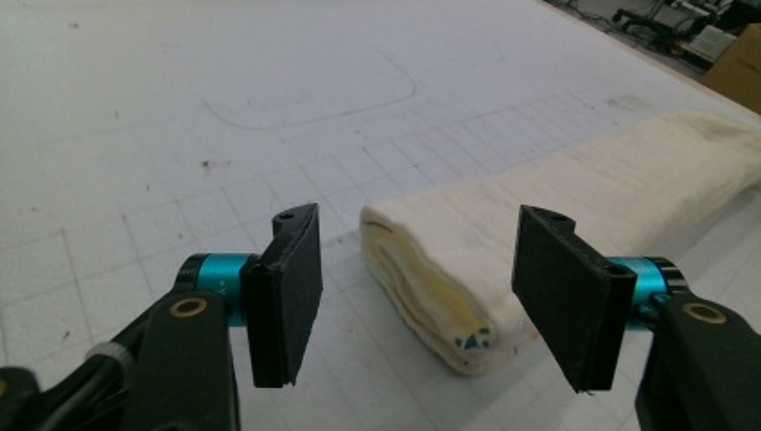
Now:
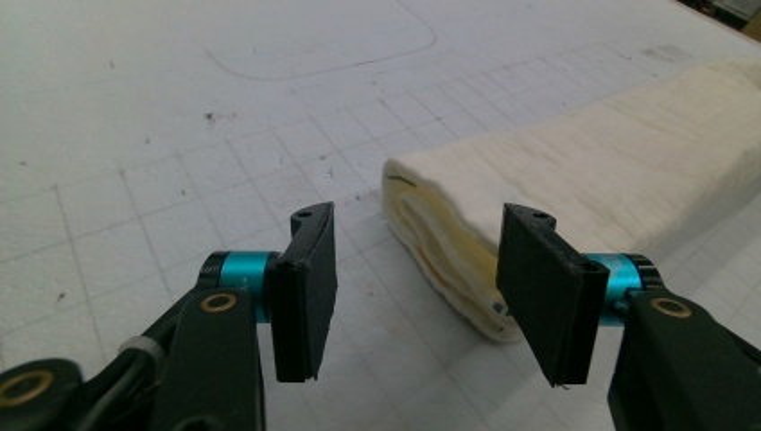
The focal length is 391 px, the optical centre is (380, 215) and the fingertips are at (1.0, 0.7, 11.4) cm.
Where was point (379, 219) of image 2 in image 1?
[359, 261]
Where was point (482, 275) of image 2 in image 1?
[446, 312]
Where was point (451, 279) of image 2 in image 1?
[422, 317]
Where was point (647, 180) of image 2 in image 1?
[596, 225]
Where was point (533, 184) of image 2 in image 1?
[495, 227]
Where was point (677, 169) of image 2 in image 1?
[624, 216]
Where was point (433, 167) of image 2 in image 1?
[404, 213]
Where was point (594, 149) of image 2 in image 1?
[553, 198]
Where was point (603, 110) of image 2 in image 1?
[563, 160]
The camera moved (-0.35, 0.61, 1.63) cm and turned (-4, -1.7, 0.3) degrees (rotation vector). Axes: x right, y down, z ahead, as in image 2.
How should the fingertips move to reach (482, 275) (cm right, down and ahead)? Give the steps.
In image 1: (446, 312)
Lens distortion: small
Without the rotation = (446, 312) rotated by (4, 1.7, -0.3) degrees = (457, 284)
Shift in x = 457 − 482 = -25 px
Pixels from centre = 457 − 380 = 77 px
Depth = (focal length × move right − pixels from centre × move ahead) ÷ shift = (391 × (-0.35) − 77 × 1.63) ÷ (-25) = (-136.85 − 125.51) ÷ (-25) = -262.36 ÷ (-25) = 10.5 cm
Right of the camera = (x − centre x) × depth ÷ focal length = (482 − 380) × 10.5 ÷ 391 = 2.7 cm
Down from the camera = (y − centre y) × depth ÷ focal length = (275 − 215) × 10.5 ÷ 391 = 1.6 cm
From the fingertips = (right, down, depth) − fingertips = (2.7, 1.6, 10.5) − (1.0, 0.7, 11.4) = (1.7, 0.9, -0.9) cm
Would the fingertips close on that exact spot? yes
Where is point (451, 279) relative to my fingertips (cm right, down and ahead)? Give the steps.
In image 1: (422, 317)
Lens distortion: small
Without the rotation = (422, 317) rotated by (4, 1.7, -0.3) degrees = (433, 288)
Shift in x = 433 − 451 = -18 px
Pixels from centre = 433 − 380 = 53 px
Depth = (focal length × move right − pixels from centre × move ahead) ÷ shift = (391 × (-0.35) − 53 × 1.63) ÷ (-18) = (-136.85 − 86.39) ÷ (-18) = -223.24 ÷ (-18) = 12.4 cm
Right of the camera = (x − centre x) × depth ÷ focal length = (451 − 380) × 12.4 ÷ 391 = 2.3 cm
Down from the camera = (y − centre y) × depth ÷ focal length = (279 − 215) × 12.4 ÷ 391 = 2.0 cm
From the fingertips = (right, down, depth) − fingertips = (2.3, 2.0, 12.4) − (1.0, 0.7, 11.4) = (1.3, 1.3, 1.0) cm
Would the fingertips close on that exact spot? maybe
